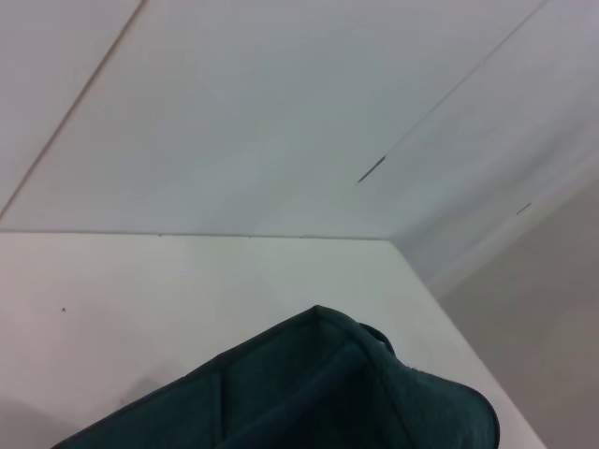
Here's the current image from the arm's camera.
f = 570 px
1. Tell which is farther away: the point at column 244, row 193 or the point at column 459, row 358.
point at column 459, row 358
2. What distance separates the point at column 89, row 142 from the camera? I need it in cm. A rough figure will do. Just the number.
38
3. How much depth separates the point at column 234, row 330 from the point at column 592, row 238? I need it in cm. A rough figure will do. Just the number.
89
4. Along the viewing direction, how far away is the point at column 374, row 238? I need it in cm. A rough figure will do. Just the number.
88
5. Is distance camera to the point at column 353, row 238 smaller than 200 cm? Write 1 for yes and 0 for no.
1
